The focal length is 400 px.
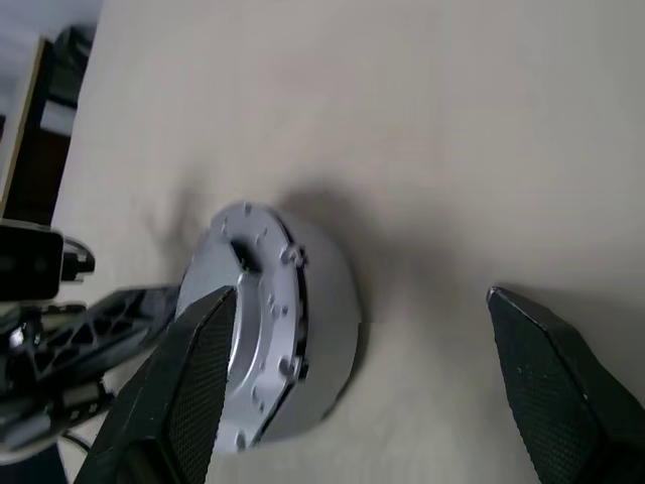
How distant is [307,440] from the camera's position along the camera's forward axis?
0.133m

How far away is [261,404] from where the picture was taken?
0.366 ft

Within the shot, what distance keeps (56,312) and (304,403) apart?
0.457 feet

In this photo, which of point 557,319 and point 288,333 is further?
point 288,333

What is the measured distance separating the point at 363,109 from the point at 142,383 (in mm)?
120

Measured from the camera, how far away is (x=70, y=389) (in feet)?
0.557

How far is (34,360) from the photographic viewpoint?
16.5 cm

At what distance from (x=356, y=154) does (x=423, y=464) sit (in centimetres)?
10.1

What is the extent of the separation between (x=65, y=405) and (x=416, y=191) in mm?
168

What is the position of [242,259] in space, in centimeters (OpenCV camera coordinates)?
(-2.4, 0.5, 12.9)

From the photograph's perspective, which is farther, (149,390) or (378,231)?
(378,231)

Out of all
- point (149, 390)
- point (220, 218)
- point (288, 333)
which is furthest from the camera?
point (220, 218)

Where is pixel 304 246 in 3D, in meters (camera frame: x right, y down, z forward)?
(-0.004, 0.001, 0.122)

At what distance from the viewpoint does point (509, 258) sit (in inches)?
3.90

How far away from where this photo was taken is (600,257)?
0.288 feet

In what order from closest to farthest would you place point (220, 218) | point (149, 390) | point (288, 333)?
point (149, 390) → point (288, 333) → point (220, 218)

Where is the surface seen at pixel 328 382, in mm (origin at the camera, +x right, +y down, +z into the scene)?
(3, 42, 119)

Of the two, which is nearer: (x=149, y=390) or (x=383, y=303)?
(x=149, y=390)

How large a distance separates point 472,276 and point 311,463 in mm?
81

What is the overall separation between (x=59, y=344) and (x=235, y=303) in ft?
0.384

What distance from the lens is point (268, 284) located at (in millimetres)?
120

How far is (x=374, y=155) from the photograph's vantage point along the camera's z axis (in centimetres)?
14.0

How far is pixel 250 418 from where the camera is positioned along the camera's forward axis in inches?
4.46
